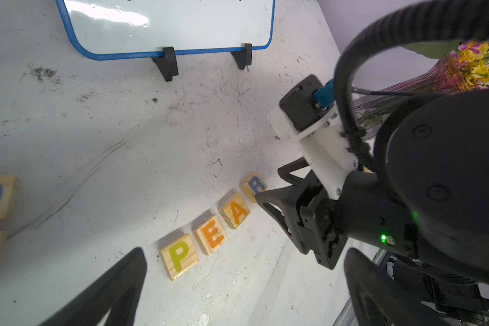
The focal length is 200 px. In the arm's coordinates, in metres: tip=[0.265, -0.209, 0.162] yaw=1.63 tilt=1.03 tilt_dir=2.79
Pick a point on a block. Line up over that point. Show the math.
Block: pixel (179, 254)
Going straight down, the gripper lands at: (174, 252)
Offset right in the image ≈ 0.005 m
Offset up in the image ≈ -0.001 m
Image right, in the arm's axes = (cos(yaw), sin(yaw)) = (cos(1.63), sin(1.63)) = (-0.059, 0.998)
Image up, in the arm's axes = (-sin(yaw), cos(yaw)) = (-0.998, -0.059)
Move = offset right × image right + offset up × image up = 0.005 × (-0.059, 0.998) + (-0.001) × (-0.998, -0.059) = (0.001, 0.005) m
Goal = tip + move = (0.265, -0.209) + (0.001, 0.005) = (0.266, -0.204) m
Distance to move = √(0.001² + 0.005²) = 0.005 m
Lined up before the move (within 0.02 m)? 0.005 < 0.02, so yes
